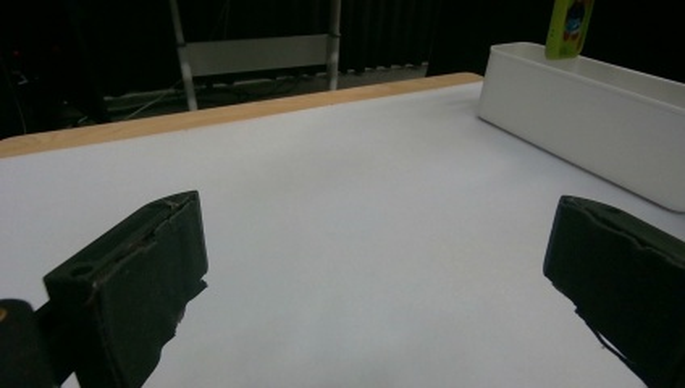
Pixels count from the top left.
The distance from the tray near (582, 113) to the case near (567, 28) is 10.5 cm.
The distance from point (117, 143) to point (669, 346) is 45.2 cm.
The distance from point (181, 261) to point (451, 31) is 161.6 cm.
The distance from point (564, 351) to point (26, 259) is 36.9 cm.
